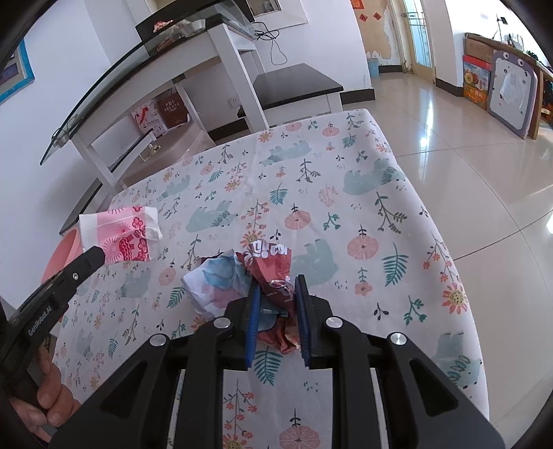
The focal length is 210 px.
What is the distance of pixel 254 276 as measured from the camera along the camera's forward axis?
0.12m

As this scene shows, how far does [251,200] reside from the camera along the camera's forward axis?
220 mm

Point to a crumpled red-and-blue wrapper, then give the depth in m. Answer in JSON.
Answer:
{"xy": [228, 280], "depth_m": 0.129}

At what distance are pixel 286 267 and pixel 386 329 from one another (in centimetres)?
7.2

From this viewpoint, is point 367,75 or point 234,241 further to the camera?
point 367,75

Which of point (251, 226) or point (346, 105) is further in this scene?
point (346, 105)

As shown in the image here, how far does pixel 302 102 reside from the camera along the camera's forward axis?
1.719 feet

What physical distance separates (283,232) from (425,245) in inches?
4.50

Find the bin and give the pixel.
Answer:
(64, 252)

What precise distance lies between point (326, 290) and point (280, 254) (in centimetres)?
4.3

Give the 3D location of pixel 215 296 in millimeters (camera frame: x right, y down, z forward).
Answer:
(-39, 43, 124)

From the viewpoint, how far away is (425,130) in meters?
1.03

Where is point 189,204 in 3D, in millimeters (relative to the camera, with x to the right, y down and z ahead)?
(-112, -30, 254)

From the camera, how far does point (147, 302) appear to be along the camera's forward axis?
0.17 metres

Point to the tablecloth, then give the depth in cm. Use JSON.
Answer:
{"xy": [346, 193], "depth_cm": 18.4}

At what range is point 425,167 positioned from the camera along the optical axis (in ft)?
2.75

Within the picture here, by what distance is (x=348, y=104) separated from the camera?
1474mm

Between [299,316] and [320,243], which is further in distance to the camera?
[320,243]

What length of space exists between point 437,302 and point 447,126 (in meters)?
1.61

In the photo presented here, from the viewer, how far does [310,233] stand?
0.17 metres
